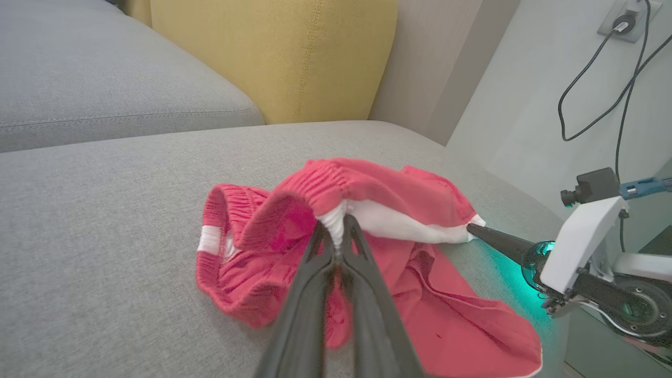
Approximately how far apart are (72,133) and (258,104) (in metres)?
0.39

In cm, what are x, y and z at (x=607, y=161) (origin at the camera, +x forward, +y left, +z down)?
(64.6, -71.9, -10.3)

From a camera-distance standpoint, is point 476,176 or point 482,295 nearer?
point 482,295

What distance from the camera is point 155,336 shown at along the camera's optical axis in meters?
0.14

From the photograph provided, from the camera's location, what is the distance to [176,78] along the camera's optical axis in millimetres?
525

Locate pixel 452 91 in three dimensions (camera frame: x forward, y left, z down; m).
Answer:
(0.709, -0.326, -0.305)

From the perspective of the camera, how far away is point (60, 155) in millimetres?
238

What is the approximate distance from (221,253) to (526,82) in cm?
92.9

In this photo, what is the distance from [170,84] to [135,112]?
109mm

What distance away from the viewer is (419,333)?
176 mm

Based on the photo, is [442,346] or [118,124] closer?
[442,346]

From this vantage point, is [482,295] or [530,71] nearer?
[482,295]

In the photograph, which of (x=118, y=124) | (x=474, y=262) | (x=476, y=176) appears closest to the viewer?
(x=474, y=262)

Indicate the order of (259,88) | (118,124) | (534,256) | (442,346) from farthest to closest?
1. (259,88)
2. (118,124)
3. (534,256)
4. (442,346)

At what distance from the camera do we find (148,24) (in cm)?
112.3

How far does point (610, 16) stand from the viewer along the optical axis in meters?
0.56

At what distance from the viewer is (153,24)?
3.589 feet

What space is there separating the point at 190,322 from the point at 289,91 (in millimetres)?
552

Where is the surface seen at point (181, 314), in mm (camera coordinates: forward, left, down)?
(151, 92, 68)

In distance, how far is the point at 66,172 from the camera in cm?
21.8

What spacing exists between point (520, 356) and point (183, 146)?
38.2 cm

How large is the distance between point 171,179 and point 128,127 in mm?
279

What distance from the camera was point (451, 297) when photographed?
0.19 m
